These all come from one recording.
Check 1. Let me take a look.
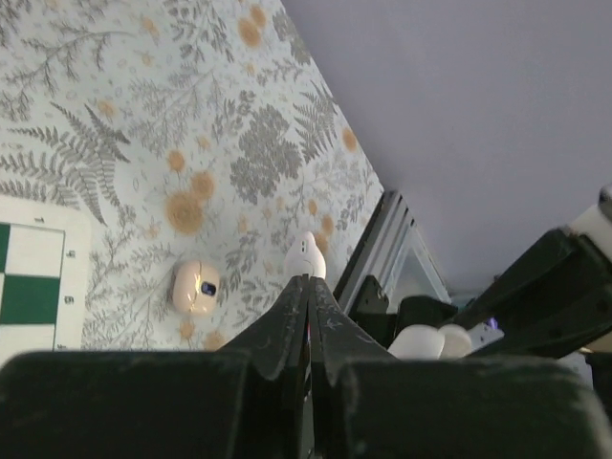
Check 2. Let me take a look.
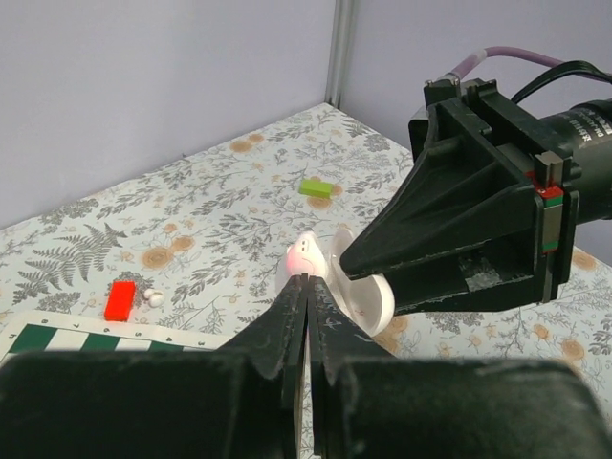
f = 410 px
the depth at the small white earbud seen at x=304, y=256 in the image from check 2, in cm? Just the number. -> 14.8
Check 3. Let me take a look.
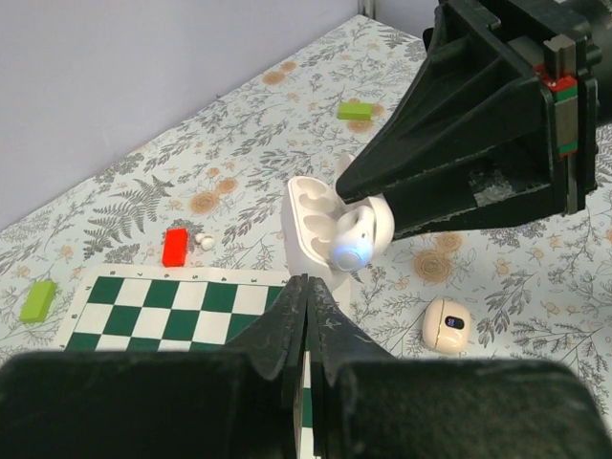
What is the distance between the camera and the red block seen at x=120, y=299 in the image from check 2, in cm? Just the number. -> 49.2
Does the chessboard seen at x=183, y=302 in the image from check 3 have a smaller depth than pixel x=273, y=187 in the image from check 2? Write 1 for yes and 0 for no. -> 1
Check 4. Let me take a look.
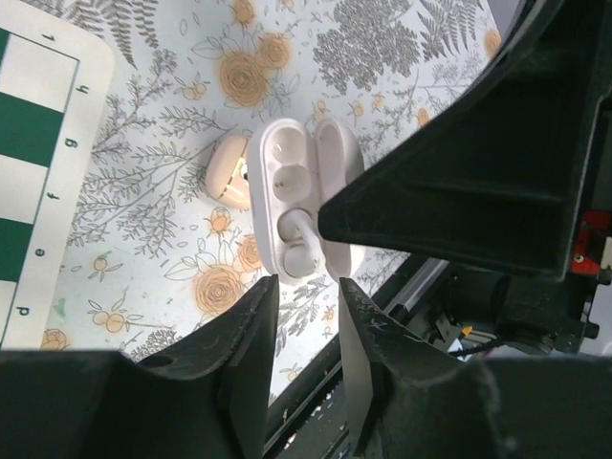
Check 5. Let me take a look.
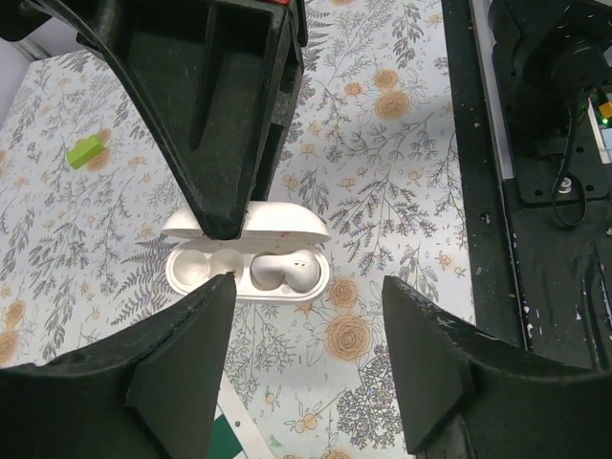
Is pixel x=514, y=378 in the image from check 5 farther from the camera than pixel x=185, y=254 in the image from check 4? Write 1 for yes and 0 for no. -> 0
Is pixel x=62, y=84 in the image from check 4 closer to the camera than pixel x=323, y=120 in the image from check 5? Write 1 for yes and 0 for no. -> 1
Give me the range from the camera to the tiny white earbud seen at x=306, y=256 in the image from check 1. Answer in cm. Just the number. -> 14.8
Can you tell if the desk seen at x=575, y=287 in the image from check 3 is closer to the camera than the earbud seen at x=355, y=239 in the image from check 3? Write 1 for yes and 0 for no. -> 0
